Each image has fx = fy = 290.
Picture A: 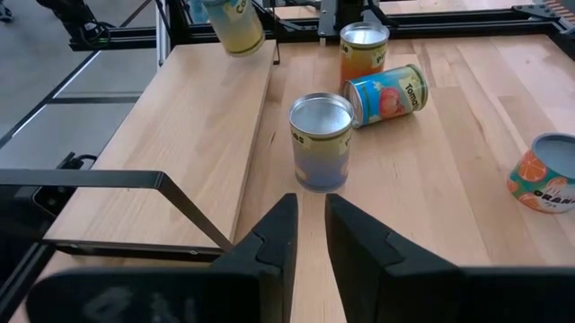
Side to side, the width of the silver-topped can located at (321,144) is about 6 cm.
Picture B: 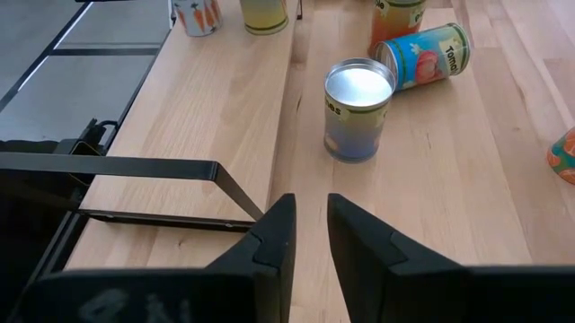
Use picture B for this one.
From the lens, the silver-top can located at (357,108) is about 27 cm away.
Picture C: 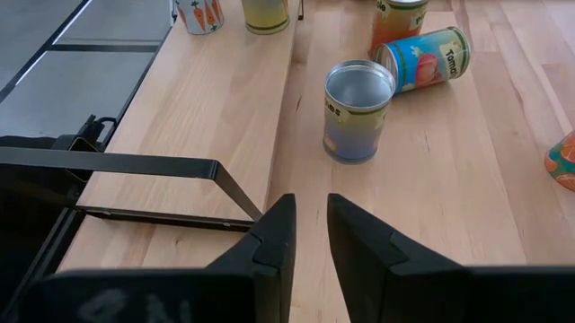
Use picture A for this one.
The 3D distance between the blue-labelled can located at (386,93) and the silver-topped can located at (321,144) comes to 15 cm.
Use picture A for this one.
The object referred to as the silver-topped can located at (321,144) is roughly 12 cm long.
